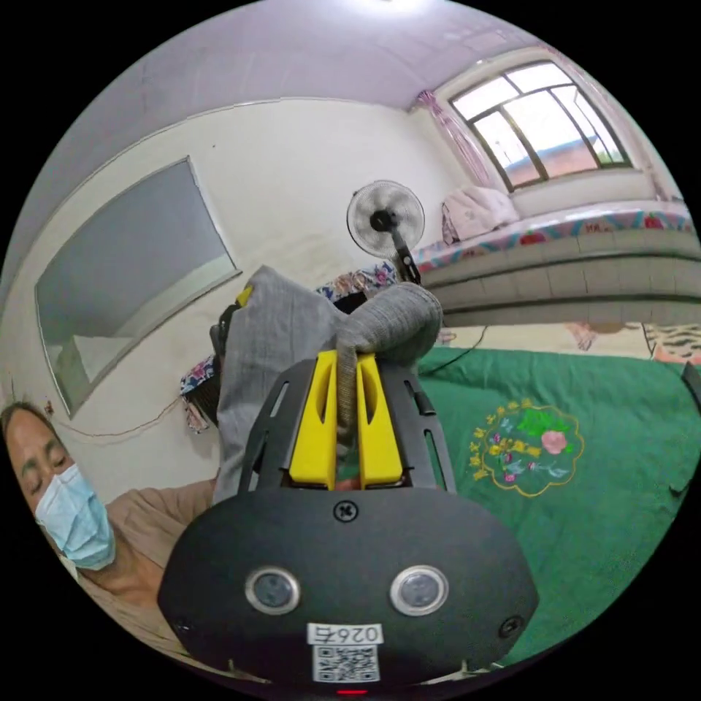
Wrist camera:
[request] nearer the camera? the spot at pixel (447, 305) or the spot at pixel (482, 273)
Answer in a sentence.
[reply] That's the spot at pixel (482, 273).
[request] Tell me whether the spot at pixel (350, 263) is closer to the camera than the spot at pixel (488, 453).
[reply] no
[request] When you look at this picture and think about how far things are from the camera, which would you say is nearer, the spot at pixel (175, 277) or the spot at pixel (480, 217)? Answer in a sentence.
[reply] The spot at pixel (175, 277) is closest.
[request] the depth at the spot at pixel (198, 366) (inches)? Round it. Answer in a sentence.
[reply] The camera is 42 inches from the spot at pixel (198, 366).
